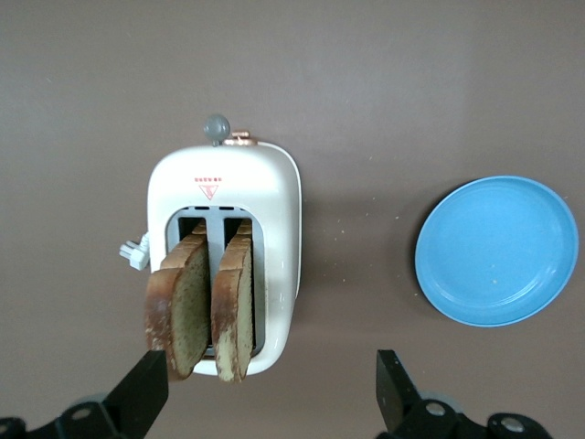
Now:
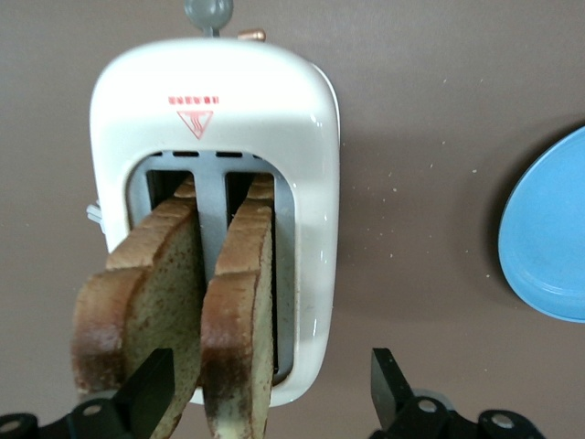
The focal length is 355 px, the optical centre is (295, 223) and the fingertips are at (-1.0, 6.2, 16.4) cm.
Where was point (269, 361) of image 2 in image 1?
[249, 327]
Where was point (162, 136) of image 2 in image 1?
[189, 198]
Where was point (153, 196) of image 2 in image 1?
[180, 233]
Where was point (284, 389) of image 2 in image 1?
[259, 358]
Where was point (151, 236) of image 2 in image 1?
[183, 253]
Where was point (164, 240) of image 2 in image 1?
[190, 255]
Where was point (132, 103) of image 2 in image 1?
[174, 181]
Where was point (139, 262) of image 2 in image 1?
[177, 266]
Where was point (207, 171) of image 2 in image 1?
[214, 217]
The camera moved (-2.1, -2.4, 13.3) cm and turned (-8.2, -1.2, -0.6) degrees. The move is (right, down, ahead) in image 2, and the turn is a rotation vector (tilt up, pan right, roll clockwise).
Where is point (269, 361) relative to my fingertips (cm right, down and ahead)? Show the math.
In image 1: (249, 327)
Lens distortion: small
Without the rotation = (249, 327) rotated by (8.2, 1.2, 0.6) degrees = (257, 273)
Parallax in y = 273 - 361 = -88 px
Pixels from centre = 273 - 223 = 50 px
Depth = (focal length * move down - pixels from centre * move ahead) / parallax = (355 * (-2.4) - 50 * 13.3) / (-88) = (-852 - 665) / (-88) = -1517 / (-88) = 17.2 cm
Right of the camera = (x - centre x) * depth / focal length = (269 - 295) * 17.2 / 355 = -1.3 cm
Down from the camera = (y - centre y) * depth / focal length = (361 - 223) * 17.2 / 355 = 6.7 cm
From the fingertips = (right, down, depth) - fingertips = (-1.3, 6.7, 17.2) - (-1.0, 6.2, 16.4) = (-0.3, 0.5, 0.8) cm
Between the fingers? maybe
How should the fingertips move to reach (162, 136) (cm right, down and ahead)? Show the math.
In image 1: (189, 198)
Lens distortion: small
Without the rotation = (189, 198) rotated by (8.2, 1.2, 0.6) degrees = (195, 145)
Parallax in x = 195 - 162 = 33 px
Pixels from centre = 195 - 295 = -100 px
Depth = (focal length * move right - pixels from centre * move ahead) / parallax = (355 * (-2.1) - (-100) * 13.3) / 33 = (-745.5 - (-1330)) / 33 = 584.5 / 33 = 17.7 cm
Right of the camera = (x - centre x) * depth / focal length = (162 - 295) * 17.7 / 355 = -6.6 cm
Down from the camera = (y - centre y) * depth / focal length = (136 - 223) * 17.7 / 355 = -4.3 cm
From the fingertips = (right, down, depth) - fingertips = (-6.6, -4.3, 17.7) - (-1.0, 6.2, 16.4) = (-5.6, -10.5, 1.3) cm
Between the fingers? no
